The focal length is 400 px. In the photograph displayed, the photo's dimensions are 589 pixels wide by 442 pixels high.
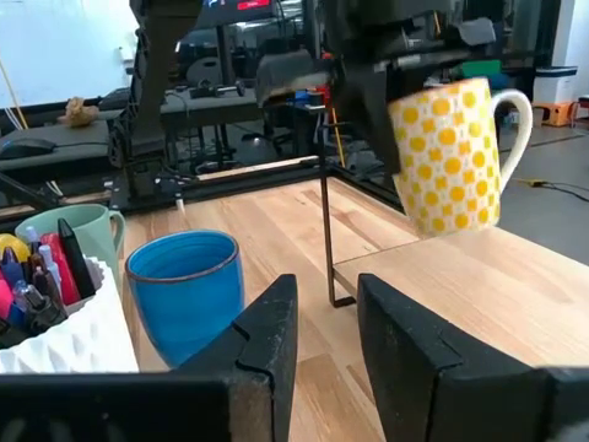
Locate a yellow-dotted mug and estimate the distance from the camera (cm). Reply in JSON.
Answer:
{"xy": [457, 152], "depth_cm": 27.9}

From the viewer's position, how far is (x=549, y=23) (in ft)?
13.437

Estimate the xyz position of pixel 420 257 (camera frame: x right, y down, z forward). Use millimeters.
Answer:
(125, 36, 396)

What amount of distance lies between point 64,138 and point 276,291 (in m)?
1.168

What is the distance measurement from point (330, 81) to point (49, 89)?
3040 millimetres

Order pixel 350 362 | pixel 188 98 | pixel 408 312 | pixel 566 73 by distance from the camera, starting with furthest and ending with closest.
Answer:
pixel 566 73
pixel 188 98
pixel 350 362
pixel 408 312

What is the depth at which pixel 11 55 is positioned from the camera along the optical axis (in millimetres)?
2565

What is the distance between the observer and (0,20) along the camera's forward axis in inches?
98.11

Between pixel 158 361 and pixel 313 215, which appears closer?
pixel 158 361

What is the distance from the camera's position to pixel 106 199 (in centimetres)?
74.3

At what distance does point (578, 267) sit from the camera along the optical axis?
356mm

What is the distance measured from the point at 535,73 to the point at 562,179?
1883mm

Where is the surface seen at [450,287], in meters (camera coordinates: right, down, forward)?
(0.135, 0.058, 0.343)

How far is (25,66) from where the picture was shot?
2.606 m

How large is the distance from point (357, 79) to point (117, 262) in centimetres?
38.6

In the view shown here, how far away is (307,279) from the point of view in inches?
18.04

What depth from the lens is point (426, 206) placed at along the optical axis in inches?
11.80

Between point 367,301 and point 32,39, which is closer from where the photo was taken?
point 367,301
